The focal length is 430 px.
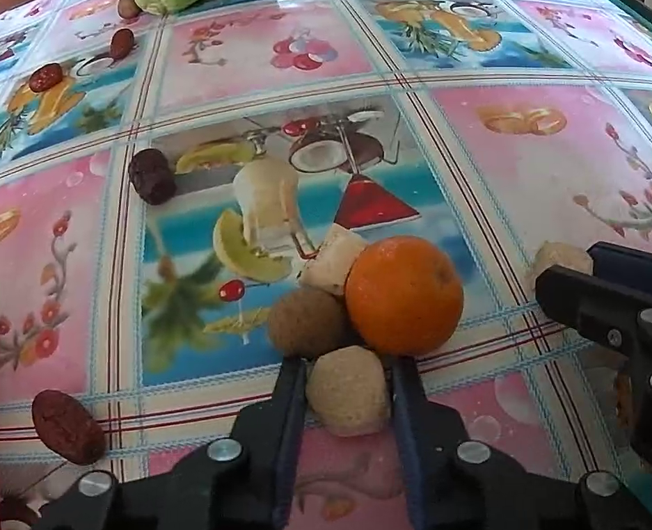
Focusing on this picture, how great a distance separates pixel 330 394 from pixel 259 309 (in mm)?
44

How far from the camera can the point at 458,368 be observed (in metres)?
0.13

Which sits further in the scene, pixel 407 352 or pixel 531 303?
pixel 531 303

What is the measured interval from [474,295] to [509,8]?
291mm

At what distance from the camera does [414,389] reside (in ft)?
0.34

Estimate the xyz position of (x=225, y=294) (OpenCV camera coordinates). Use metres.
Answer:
(-0.035, 0.010, 0.147)

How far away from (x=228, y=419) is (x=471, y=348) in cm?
8.0

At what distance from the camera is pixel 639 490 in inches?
3.83

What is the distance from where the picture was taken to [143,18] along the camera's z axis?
29.9 centimetres

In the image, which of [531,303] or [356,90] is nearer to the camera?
[531,303]

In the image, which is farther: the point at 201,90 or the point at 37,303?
the point at 201,90

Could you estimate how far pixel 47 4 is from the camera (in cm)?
36.5

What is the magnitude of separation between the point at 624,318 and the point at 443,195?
92mm

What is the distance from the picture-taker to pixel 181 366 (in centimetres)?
13.2

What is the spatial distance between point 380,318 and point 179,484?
0.07m

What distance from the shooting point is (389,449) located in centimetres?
11.5

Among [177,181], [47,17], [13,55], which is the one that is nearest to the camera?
[177,181]

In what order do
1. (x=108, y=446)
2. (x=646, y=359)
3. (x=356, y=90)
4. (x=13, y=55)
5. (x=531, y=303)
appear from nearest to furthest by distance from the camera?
(x=646, y=359) < (x=108, y=446) < (x=531, y=303) < (x=356, y=90) < (x=13, y=55)

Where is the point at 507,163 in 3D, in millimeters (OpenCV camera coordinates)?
(82, -46, 179)

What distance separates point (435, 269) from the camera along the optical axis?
0.12 metres

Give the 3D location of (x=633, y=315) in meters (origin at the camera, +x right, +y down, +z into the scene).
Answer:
(0.083, 0.014, 0.094)

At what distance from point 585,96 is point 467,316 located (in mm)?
183

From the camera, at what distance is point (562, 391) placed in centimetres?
12.0
